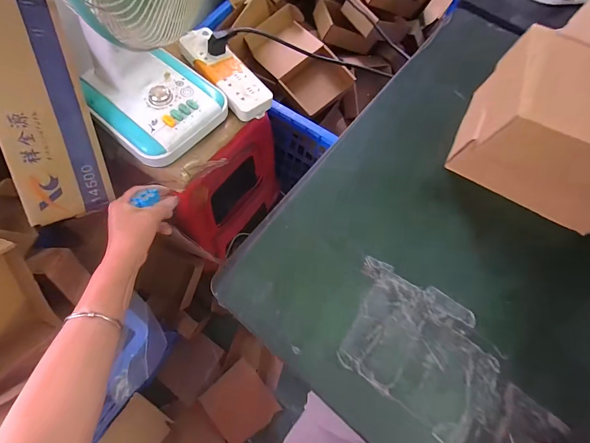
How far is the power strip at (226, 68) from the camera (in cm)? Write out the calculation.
Opposite edges: (189, 31), (264, 115)
True size ≈ 22.3 cm
Size in the image = sqrt((264 - 189)^2 + (115 - 31)^2) = 113 px
Focal length ≈ 310 px
Depth = focal length * true size / size in the image = 310 * 22.3 / 113 = 61.2 cm
